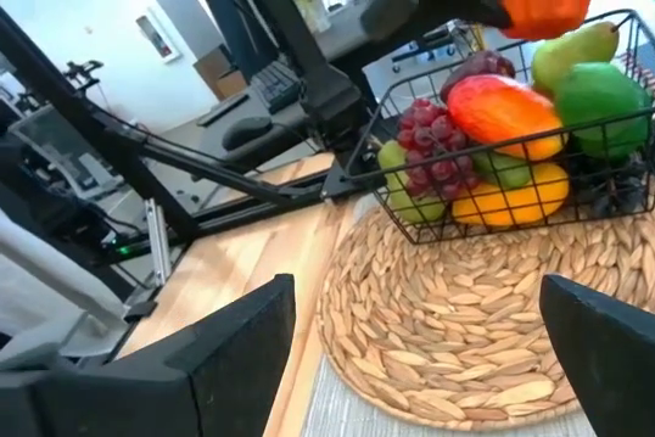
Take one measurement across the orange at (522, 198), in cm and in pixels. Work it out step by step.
Physical size ~ 11.2 cm
Edge pixels: (456, 220), (569, 183)
Size in the image = sqrt((569 - 456)**2 + (220 - 183)**2) = 119 px
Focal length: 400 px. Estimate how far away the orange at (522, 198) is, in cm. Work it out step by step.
Distance = focal length * physical size / size in the image = 400 * 11.2 / 119 = 37.6 cm
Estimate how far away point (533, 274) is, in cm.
36.2
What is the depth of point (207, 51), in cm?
481.8
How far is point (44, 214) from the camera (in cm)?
74.3
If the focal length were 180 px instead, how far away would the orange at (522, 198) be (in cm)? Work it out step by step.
Distance = focal length * physical size / size in the image = 180 * 11.2 / 119 = 16.9 cm
